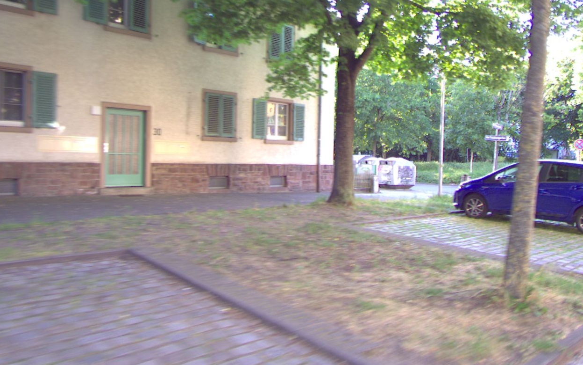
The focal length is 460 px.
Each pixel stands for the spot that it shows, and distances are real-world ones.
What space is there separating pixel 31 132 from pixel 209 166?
517cm

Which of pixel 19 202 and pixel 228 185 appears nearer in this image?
pixel 19 202

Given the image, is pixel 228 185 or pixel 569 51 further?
pixel 569 51

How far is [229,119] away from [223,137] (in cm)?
65

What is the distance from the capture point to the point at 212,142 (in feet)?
49.2

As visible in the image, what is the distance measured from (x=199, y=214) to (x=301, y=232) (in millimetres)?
2639

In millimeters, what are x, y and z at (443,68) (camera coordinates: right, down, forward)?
(3996, -2881, 12055)

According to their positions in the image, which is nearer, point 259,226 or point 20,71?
point 259,226

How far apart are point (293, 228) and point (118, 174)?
277 inches

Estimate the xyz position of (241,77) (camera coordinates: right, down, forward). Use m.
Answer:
(-1.70, -3.40, 15.56)

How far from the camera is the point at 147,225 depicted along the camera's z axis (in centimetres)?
805

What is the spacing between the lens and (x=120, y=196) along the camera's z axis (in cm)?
1241

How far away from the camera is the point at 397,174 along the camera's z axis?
2344cm

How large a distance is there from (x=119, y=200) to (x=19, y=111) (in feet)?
10.8

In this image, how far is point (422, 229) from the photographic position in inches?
361

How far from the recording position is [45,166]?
11745mm

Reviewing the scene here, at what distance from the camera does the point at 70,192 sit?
1215 cm

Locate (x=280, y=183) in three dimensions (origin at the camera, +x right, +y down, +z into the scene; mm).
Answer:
(-416, 10, 17050)

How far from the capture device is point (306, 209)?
1088cm

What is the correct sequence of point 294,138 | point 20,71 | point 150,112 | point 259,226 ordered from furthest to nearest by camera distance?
1. point 294,138
2. point 150,112
3. point 20,71
4. point 259,226

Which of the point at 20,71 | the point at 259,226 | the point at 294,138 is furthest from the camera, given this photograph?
the point at 294,138

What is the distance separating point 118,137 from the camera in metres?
13.2

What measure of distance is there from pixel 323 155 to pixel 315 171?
0.76 meters
